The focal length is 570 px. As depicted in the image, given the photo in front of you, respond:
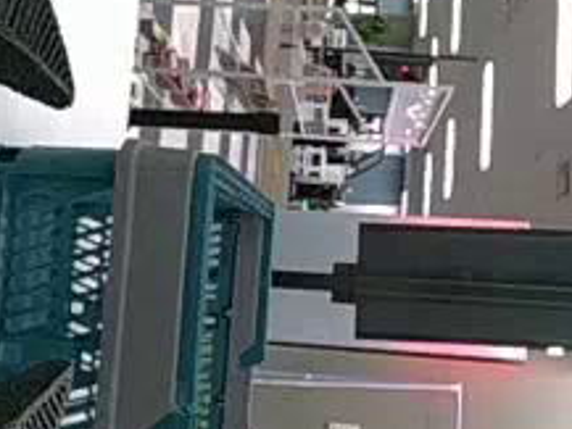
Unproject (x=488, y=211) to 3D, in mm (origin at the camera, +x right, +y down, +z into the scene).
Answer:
(1946, -23, 5444)

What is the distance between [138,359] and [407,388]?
200.2 centimetres

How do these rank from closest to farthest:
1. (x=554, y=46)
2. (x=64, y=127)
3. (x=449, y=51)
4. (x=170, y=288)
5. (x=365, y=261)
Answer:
(x=170, y=288)
(x=64, y=127)
(x=365, y=261)
(x=554, y=46)
(x=449, y=51)

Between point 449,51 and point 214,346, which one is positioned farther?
point 449,51

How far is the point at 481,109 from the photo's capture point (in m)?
5.989

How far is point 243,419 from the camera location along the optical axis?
61.2 centimetres

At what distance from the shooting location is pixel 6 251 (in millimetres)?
348

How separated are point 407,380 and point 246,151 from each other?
10.450 feet

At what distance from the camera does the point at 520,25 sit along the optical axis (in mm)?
5403

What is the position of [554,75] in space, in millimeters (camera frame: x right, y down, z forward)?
(2113, -1097, 4472)

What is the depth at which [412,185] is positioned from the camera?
231.18 inches

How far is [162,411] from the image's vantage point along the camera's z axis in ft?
1.060

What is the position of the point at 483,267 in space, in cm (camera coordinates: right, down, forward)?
(54.5, 14.6, 156.0)

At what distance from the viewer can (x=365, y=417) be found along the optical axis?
7.442 feet

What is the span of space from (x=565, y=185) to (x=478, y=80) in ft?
7.814

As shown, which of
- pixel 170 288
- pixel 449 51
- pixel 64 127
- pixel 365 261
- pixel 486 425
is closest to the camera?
pixel 170 288

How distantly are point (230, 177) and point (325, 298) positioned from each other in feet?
6.606

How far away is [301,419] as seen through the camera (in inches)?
90.50

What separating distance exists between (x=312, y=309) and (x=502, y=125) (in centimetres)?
400.4

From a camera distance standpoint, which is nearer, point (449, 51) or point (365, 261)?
point (365, 261)

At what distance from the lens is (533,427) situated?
2176mm

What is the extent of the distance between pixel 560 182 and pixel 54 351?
4.359 metres
